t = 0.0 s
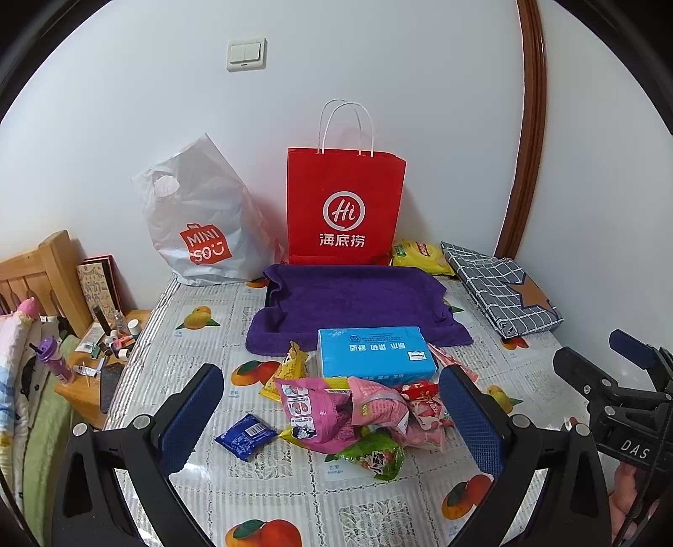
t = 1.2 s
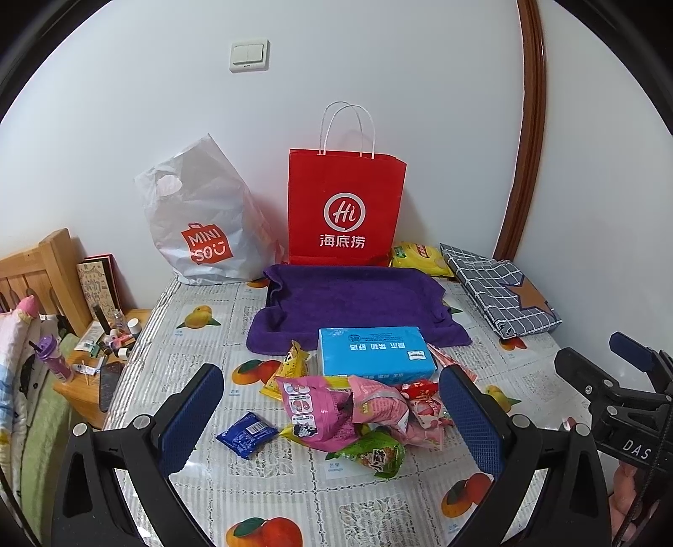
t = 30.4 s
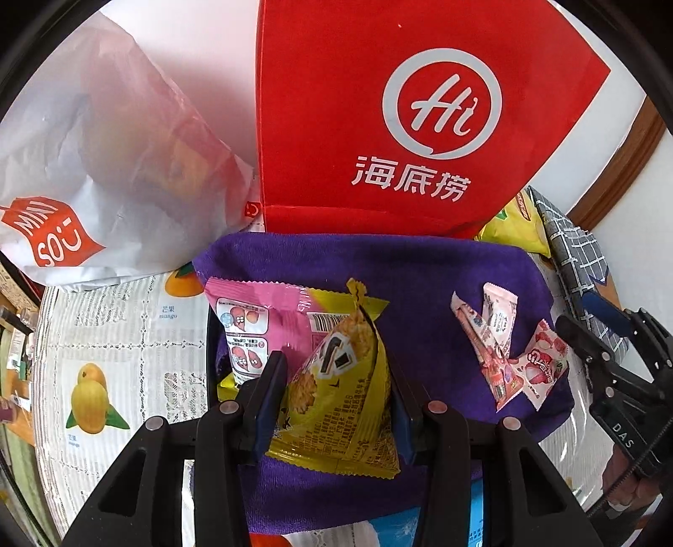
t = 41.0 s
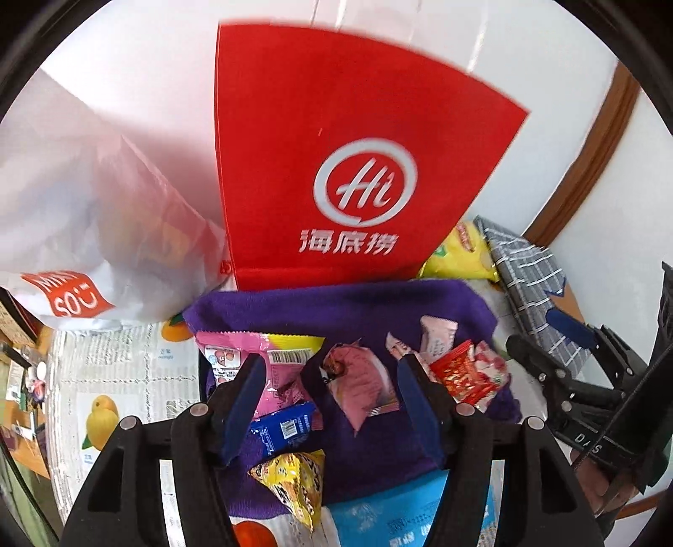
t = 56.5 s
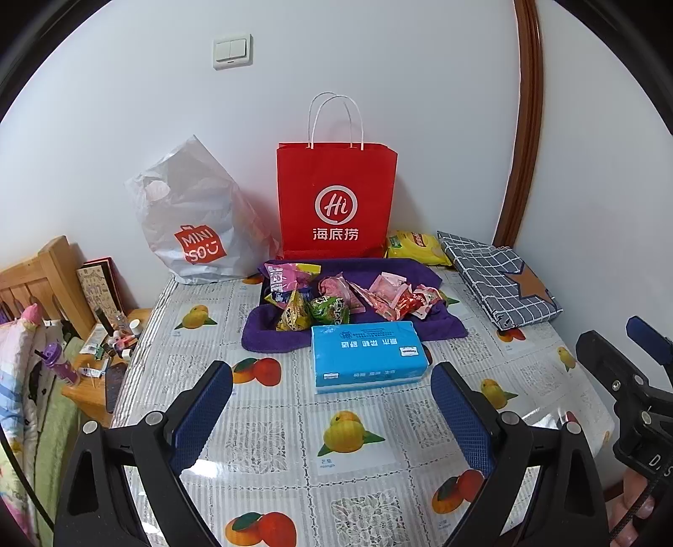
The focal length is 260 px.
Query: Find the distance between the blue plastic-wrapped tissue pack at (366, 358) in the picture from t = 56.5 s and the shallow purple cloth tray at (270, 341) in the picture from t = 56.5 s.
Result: 152 millimeters
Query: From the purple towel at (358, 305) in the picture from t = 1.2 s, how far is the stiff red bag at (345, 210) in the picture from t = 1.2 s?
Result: 191 millimeters
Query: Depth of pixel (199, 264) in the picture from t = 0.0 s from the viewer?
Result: 484 millimeters
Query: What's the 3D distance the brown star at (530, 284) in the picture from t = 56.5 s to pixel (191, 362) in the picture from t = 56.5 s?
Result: 788 millimeters
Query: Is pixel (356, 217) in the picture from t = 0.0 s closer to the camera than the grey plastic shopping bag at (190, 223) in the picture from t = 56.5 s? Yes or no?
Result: No
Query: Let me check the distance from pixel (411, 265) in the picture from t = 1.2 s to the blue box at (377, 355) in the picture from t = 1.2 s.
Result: 333 millimeters
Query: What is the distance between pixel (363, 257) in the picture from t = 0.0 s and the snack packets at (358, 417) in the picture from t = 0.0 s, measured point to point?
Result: 377 millimeters
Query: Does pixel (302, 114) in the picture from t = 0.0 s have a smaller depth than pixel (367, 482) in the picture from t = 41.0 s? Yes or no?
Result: No
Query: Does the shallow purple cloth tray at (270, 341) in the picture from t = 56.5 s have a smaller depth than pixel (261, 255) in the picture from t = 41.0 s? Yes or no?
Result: No
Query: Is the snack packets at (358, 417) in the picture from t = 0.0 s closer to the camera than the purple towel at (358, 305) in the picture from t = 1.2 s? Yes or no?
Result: Yes
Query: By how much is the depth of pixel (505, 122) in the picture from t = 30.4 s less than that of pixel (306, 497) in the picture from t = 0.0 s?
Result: 100 millimeters
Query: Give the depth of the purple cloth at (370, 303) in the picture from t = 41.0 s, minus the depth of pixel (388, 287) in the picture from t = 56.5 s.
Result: -178 millimeters
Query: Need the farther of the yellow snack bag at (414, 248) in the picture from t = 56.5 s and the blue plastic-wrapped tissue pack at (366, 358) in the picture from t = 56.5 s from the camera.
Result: The yellow snack bag
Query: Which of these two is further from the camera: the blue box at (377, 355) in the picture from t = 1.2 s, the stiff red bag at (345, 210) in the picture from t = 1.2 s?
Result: The stiff red bag
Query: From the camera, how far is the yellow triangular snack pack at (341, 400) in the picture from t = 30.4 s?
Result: 78 millimeters
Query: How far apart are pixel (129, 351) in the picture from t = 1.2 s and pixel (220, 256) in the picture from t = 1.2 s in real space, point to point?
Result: 395 millimeters
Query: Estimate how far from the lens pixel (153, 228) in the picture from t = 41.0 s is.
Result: 170 millimeters
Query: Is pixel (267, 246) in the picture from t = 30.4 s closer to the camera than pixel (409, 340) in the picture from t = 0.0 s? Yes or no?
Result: Yes
